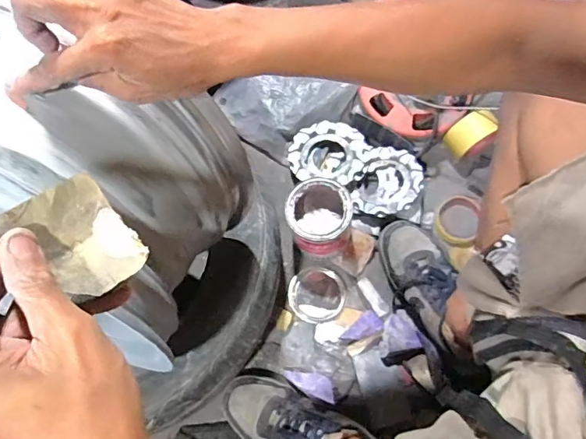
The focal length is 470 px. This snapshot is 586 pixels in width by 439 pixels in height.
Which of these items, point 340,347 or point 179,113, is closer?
point 179,113

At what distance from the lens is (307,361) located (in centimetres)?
76.3

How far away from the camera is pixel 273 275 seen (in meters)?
0.673

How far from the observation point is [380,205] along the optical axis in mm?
827

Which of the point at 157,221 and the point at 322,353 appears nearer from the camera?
the point at 157,221

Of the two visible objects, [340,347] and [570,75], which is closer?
[570,75]

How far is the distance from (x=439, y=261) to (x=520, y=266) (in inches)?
10.07

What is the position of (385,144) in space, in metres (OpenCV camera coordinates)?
(0.170, -0.139, 0.871)

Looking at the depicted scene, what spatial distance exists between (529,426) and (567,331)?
0.306 ft

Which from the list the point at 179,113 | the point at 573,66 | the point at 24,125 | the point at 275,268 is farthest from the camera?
the point at 275,268

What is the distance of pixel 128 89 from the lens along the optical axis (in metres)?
0.355

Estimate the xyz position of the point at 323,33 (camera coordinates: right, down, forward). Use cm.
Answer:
(2.3, -14.2, 35.9)

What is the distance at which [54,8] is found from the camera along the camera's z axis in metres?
0.314

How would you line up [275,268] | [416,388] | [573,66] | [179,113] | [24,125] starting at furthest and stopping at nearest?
[416,388], [275,268], [179,113], [24,125], [573,66]

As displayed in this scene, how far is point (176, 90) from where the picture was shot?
1.171ft

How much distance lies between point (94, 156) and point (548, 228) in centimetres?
46.6

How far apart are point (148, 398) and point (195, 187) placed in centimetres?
29.3

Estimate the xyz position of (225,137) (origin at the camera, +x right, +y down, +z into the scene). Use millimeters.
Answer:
(-69, -83, 477)

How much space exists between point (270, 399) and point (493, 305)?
0.345 metres

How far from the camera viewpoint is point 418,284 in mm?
747

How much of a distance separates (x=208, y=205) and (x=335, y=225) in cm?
31.3

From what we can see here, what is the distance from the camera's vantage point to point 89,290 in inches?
9.57

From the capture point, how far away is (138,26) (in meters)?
0.328
